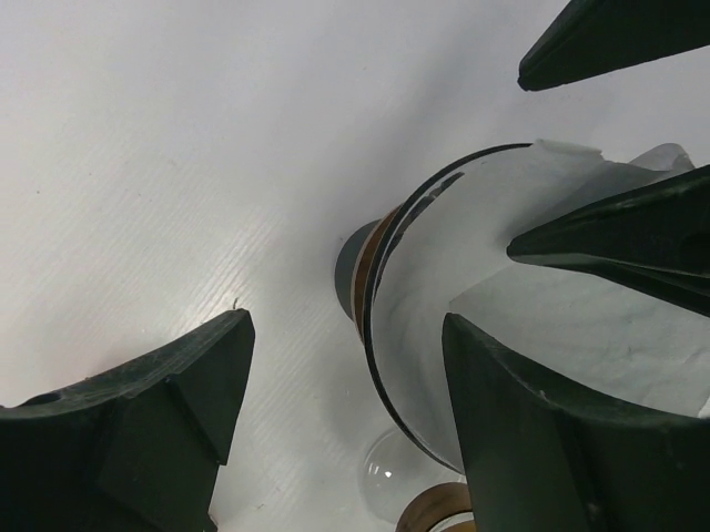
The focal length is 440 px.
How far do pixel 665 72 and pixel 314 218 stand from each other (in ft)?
1.048

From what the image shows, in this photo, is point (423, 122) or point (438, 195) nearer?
point (438, 195)

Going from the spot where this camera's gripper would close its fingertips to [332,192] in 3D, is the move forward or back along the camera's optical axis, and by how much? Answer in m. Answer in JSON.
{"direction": "forward", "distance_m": 0.174}

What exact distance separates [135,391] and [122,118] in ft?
0.933

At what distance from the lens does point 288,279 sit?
0.322 m

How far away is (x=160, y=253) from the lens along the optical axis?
30.7 cm

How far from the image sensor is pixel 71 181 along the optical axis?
0.971ft

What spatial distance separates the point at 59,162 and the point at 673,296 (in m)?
0.352

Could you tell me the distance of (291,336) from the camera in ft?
1.064

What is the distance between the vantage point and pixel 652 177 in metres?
0.124

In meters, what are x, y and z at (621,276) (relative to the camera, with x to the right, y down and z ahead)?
(0.081, 0.002, 0.134)

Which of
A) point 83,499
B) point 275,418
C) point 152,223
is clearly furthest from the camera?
point 275,418

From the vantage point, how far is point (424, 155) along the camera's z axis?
0.332m

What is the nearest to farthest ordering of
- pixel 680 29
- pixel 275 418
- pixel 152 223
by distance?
pixel 680 29, pixel 152 223, pixel 275 418

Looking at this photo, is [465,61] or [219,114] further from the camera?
[465,61]

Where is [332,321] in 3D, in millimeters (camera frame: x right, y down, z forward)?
(-21, 39, 328)

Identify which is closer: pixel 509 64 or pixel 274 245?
pixel 274 245

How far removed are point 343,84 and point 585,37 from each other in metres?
0.209

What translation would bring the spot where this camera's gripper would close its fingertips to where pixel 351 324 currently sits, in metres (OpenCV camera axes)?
(-0.002, 0.025, 0.181)

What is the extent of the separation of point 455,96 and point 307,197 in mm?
139

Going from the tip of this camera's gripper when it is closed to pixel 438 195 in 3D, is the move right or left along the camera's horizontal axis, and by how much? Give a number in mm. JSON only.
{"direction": "right", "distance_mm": 29}

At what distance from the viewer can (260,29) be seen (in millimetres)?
309

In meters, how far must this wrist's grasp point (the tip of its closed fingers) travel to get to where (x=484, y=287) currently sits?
0.050

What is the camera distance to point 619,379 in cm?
14.1

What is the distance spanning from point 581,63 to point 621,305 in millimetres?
87

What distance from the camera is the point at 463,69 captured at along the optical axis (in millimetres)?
334

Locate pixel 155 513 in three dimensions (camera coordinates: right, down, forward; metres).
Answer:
(-0.039, 0.047, 0.082)
